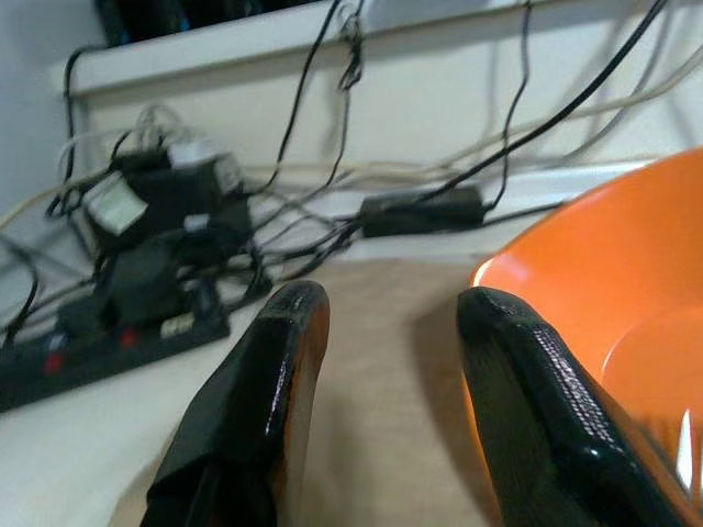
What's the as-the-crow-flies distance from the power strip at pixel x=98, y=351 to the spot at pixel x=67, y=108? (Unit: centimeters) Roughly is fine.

That's roughly 37 centimeters.

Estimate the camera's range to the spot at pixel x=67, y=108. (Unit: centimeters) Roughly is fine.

That's 55 centimeters.

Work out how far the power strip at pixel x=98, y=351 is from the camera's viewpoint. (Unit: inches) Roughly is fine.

I'd estimate 13 inches.

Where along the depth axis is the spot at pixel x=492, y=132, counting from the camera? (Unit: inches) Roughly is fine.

Depth: 19 inches.

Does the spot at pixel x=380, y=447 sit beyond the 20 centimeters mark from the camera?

Yes

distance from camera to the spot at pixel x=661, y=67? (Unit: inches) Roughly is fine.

It's about 17 inches away.

